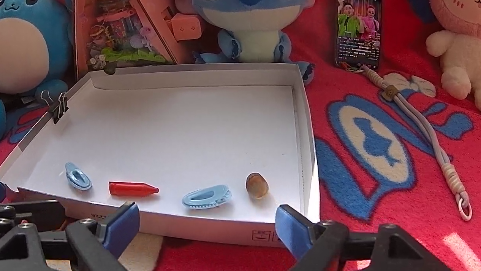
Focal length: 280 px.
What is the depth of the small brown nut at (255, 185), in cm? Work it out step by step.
Real size ≈ 2.1 cm
Edges: (249, 174), (263, 197)
Size in the image = √((263 − 249)² + (197 − 174)²) = 27 px
Distance from the camera = focal length × real size / size in the image = 280 × 2.1 / 27 = 21.8 cm
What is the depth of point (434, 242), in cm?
16.4
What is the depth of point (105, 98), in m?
0.385
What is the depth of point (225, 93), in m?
0.354
